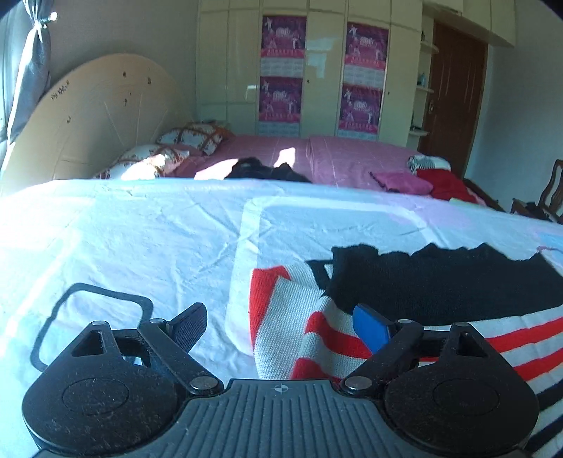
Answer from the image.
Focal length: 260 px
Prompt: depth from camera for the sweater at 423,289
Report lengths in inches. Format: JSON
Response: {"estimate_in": 8.2}

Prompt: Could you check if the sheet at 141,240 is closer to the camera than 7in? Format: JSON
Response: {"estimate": false}

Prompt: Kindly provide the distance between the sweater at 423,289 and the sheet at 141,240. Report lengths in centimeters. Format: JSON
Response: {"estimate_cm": 29.9}

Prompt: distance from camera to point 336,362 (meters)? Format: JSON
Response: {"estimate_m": 0.149}

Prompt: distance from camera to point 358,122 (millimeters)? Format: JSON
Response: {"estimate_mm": 2243}

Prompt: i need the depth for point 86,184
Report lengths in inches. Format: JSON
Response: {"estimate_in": 16.0}

